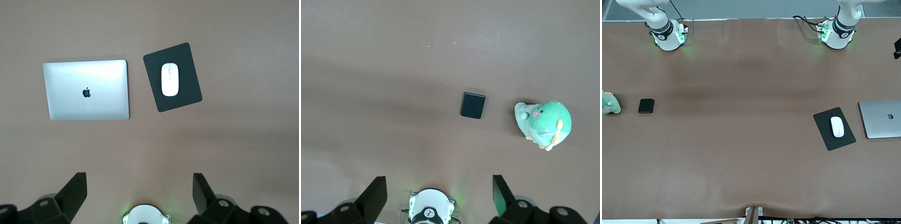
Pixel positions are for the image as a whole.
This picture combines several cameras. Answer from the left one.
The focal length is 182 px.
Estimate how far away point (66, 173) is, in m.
0.731
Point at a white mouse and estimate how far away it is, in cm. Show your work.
Position in the image: (169, 79)
Opposite edges: (170, 63), (170, 96)
Size in pixels = 96 - 63 = 33 px
Physical size ~ 11.2 cm
Distance from the camera = focal length * physical size / size in pixels = 182 * 11.2 / 33 = 61.8 cm
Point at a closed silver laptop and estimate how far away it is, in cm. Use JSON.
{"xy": [87, 90], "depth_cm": 65.1}
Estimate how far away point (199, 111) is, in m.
0.652
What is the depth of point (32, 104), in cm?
68.3
